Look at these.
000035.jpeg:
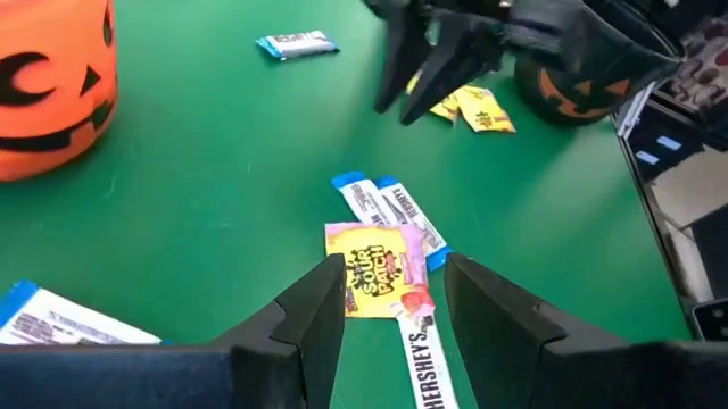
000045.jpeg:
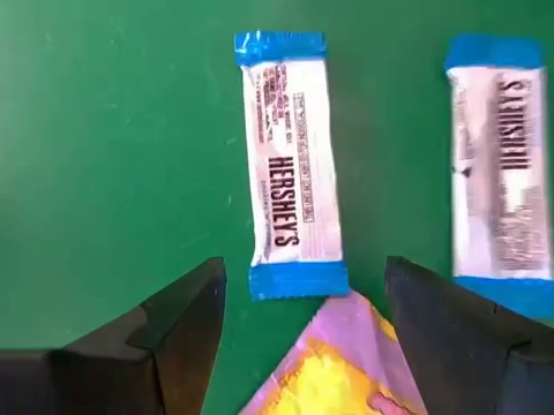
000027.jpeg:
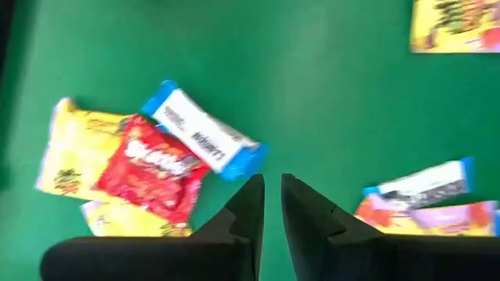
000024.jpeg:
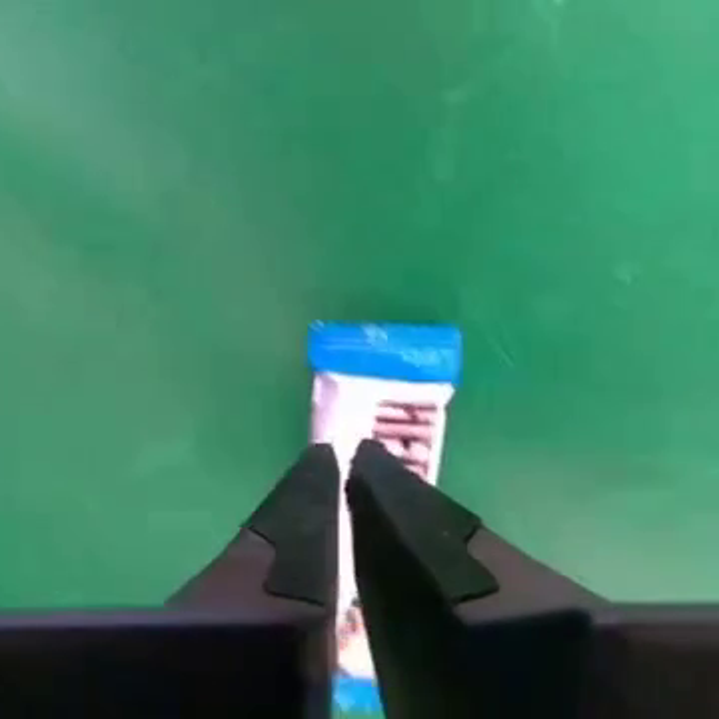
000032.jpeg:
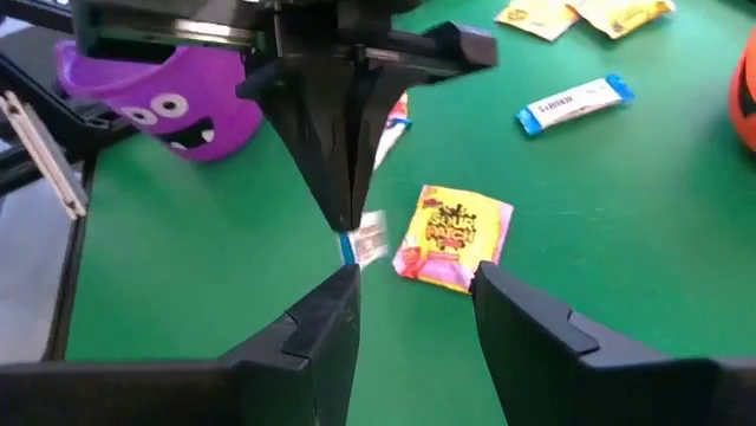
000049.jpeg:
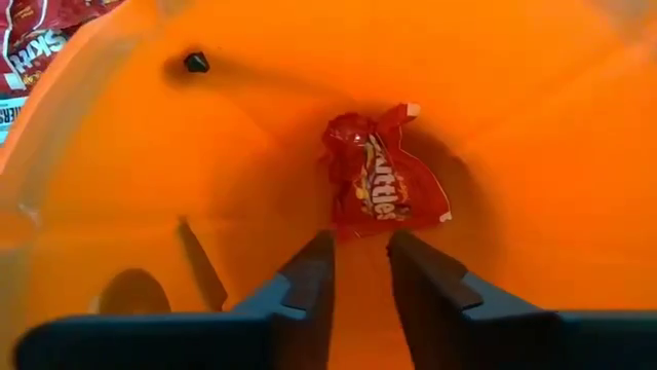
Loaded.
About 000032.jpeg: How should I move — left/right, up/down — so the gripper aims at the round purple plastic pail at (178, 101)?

7.7 inches to the left; 1.2 inches up.

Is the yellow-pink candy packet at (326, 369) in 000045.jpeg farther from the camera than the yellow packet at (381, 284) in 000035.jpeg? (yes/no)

No.

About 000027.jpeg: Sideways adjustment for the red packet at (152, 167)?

3.7 inches to the left.

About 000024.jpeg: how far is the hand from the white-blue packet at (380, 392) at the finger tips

1.5 inches.

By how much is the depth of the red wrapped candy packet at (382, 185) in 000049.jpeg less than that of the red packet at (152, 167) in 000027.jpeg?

1.6 inches.

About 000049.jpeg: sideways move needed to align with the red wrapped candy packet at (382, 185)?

0.6 inches to the right.

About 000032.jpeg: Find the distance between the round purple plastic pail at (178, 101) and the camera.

13.3 inches.

